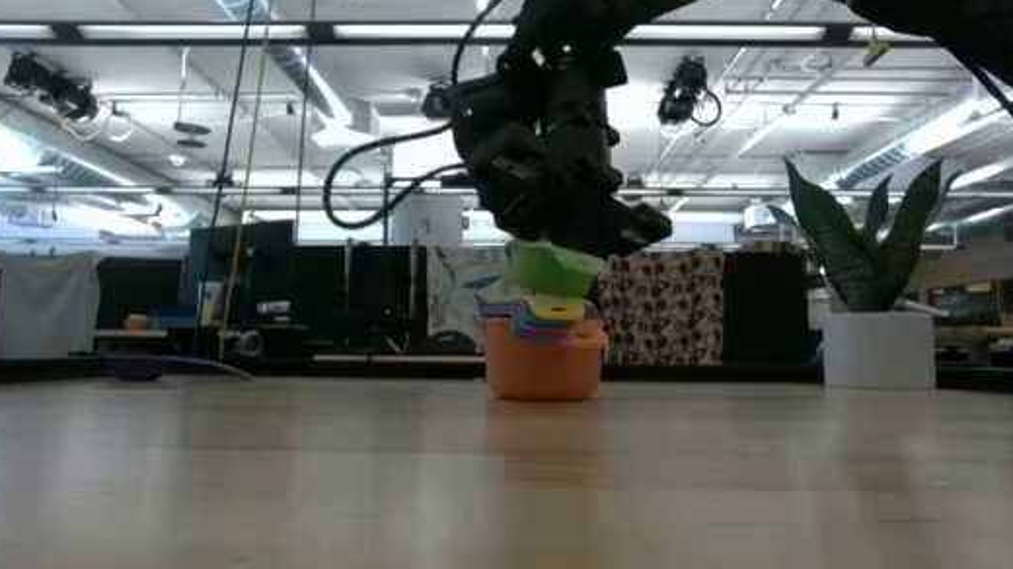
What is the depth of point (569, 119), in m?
0.49
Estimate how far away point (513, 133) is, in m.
0.42
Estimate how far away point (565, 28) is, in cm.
51.5
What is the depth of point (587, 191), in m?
0.45
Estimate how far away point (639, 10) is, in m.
0.53
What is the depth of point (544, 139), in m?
0.43
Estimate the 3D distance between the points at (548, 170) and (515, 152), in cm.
3.4
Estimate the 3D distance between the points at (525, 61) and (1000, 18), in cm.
32.9
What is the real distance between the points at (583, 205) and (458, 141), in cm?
15.3
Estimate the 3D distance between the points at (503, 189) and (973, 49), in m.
0.35
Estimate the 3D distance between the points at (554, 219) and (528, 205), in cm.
2.2
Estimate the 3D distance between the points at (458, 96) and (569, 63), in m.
0.10
